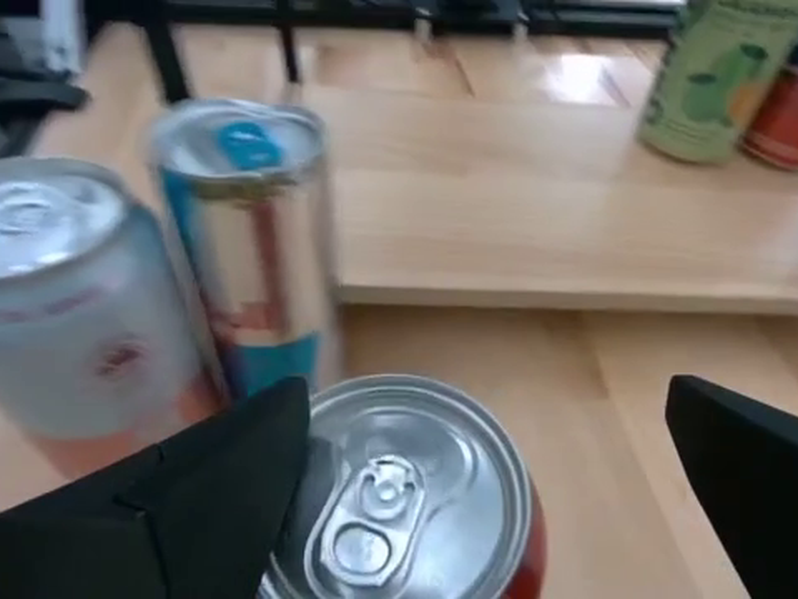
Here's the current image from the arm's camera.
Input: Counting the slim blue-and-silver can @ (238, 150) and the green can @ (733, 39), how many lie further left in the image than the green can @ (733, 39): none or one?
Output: one
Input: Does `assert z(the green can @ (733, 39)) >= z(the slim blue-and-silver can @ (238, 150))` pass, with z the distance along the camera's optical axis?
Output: yes
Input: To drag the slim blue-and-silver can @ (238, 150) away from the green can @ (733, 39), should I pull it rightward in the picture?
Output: no
